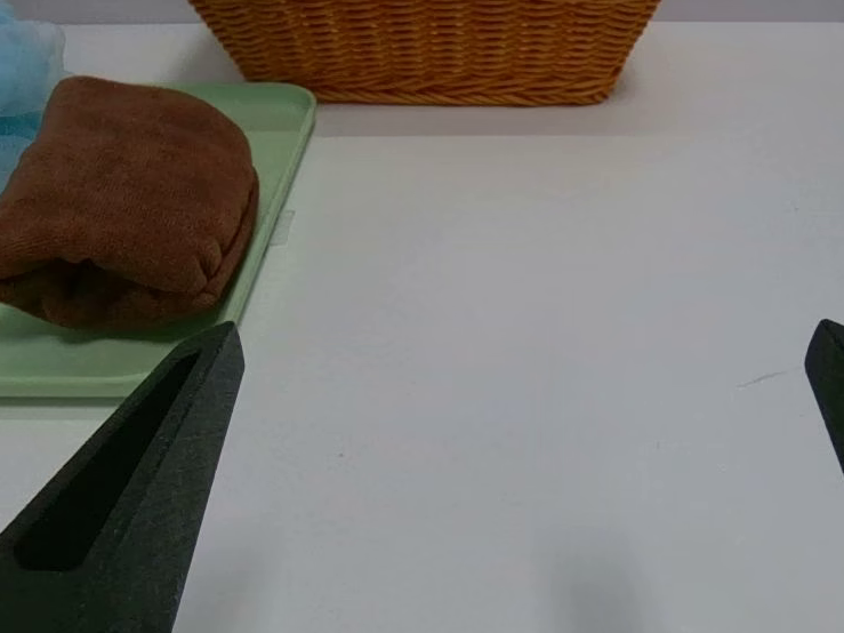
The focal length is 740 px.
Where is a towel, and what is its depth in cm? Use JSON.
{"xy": [104, 248], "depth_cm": 24.3}
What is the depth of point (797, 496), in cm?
22.9
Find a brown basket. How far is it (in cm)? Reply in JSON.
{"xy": [374, 31], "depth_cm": 41.1}
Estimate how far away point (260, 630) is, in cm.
19.8
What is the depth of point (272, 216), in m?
0.349
